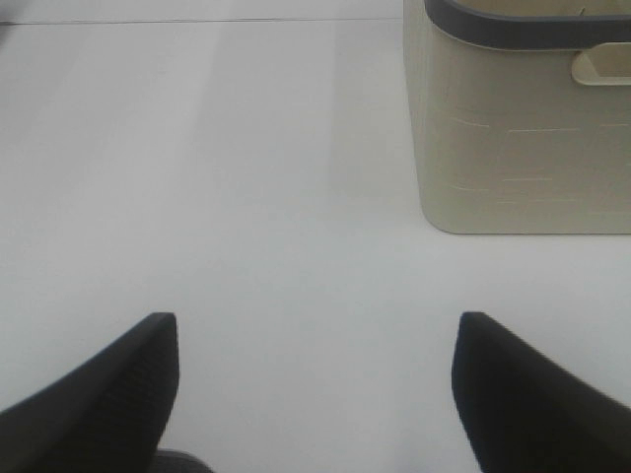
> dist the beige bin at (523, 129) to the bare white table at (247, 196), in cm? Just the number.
26.5
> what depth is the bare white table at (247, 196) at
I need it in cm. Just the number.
49.6
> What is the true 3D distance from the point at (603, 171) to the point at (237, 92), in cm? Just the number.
40.9
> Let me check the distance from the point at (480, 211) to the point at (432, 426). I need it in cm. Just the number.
17.7
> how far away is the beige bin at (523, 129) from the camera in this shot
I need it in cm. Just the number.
33.9
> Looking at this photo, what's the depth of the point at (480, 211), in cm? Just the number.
41.8
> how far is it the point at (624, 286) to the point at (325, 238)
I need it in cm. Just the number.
25.1
